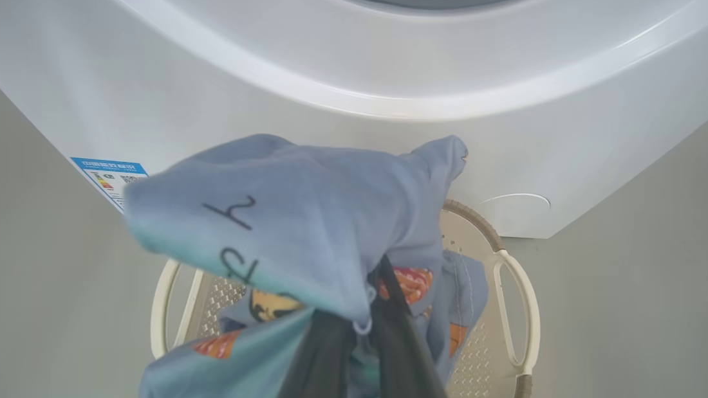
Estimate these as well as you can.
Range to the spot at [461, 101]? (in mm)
Approximately 248 millimetres.
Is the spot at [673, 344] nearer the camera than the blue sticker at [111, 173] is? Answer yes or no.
No.
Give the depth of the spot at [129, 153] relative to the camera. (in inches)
Approximately 11.4 inches.
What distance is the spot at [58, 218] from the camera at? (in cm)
Approximately 39.8 centimetres.
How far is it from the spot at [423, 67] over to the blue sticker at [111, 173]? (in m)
Approximately 0.309 metres.
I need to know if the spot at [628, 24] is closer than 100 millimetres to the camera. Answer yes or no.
No.
